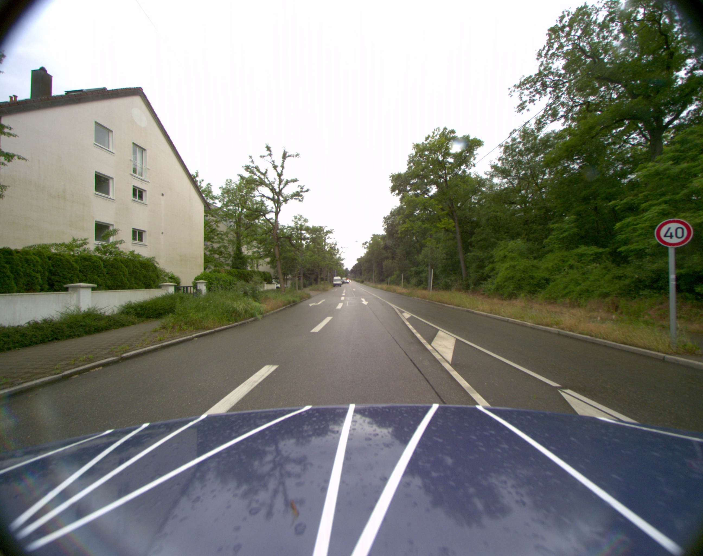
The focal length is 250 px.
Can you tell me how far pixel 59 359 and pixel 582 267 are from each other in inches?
831

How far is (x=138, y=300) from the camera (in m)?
10.1

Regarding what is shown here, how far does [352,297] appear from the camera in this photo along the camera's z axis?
70.7ft

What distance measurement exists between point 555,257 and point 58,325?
2443 centimetres

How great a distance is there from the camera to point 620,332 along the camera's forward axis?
5.94 meters

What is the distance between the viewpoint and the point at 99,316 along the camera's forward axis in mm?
8478

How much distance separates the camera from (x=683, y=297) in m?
9.11

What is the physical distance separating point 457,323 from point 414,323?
67.3 inches

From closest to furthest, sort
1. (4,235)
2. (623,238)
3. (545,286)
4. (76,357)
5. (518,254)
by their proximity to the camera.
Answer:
(76,357) < (4,235) < (623,238) < (545,286) < (518,254)

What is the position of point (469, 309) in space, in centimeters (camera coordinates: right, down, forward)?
(596, 147, 1262)

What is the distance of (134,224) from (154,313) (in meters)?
9.32

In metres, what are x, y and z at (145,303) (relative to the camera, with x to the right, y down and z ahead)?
(-8.42, 0.92, 10.03)

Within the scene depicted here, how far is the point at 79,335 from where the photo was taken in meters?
6.86

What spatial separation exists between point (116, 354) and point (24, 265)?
4658mm

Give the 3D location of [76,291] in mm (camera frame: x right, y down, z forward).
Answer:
(-8653, 348, 7729)

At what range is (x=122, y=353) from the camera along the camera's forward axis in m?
5.52

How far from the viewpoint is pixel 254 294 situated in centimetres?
1297

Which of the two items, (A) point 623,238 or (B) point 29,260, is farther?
(A) point 623,238

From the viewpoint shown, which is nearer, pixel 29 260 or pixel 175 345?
pixel 175 345

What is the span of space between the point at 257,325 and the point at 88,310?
17.0ft

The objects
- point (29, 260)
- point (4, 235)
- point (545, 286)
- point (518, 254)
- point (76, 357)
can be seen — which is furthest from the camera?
point (518, 254)

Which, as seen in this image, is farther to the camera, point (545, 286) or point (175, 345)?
point (545, 286)

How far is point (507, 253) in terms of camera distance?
19.7 metres
